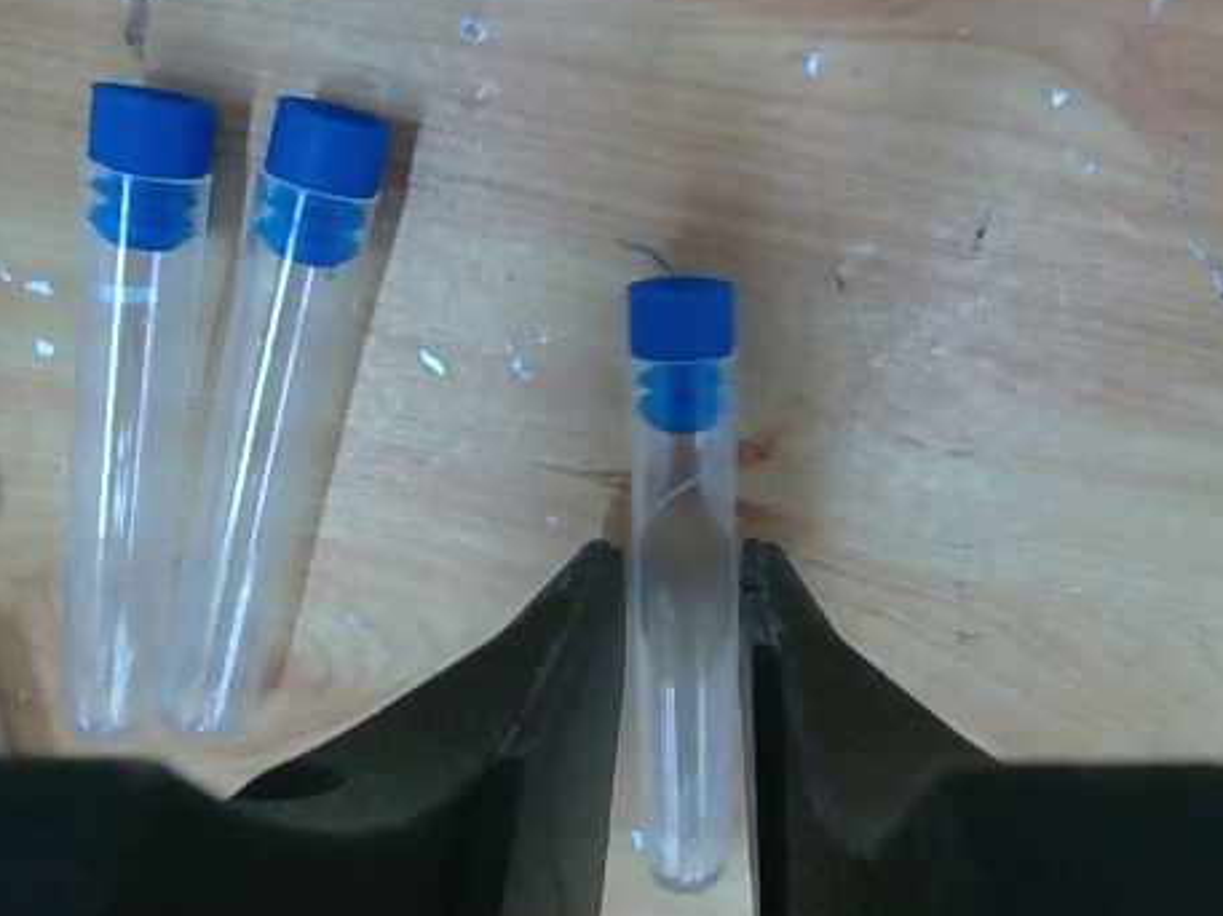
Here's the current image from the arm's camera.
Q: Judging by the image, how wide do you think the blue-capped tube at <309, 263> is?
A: 16 mm
